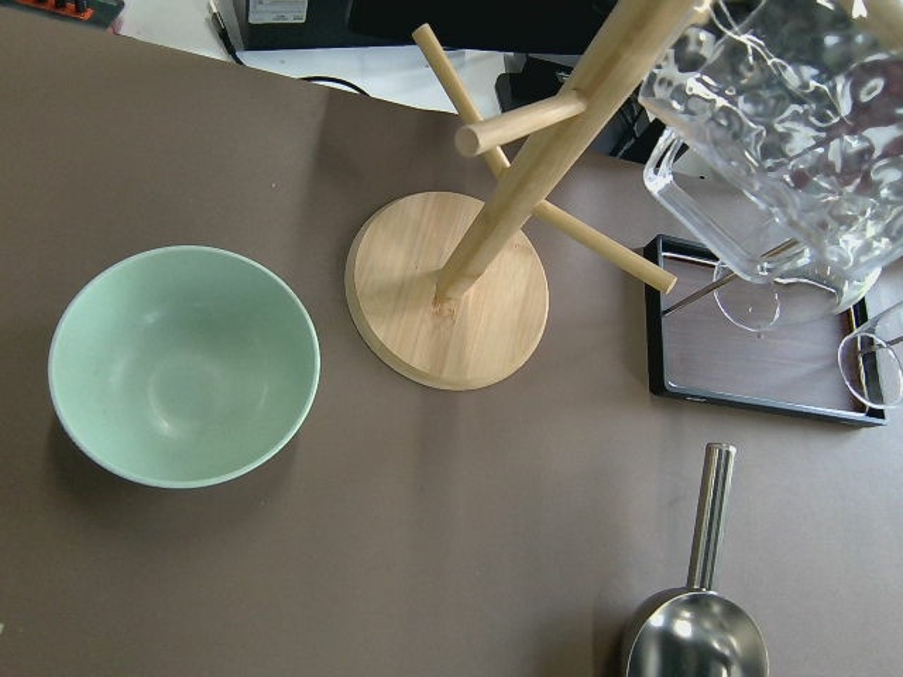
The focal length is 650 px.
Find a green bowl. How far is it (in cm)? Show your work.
Location: (184, 370)
Edges: (172, 247), (195, 485)
Span in pixels = √((195 - 172)² + (485 - 247)²) = 239 px
Physical span ≈ 13.2 cm
Distance = focal length · physical span / span in pixels = 650 · 13.2 / 239 = 35.9 cm
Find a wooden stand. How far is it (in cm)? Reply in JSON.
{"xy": [446, 292], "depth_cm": 44.6}
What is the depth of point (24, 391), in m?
0.369
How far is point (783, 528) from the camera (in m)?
0.489
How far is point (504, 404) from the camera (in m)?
0.454
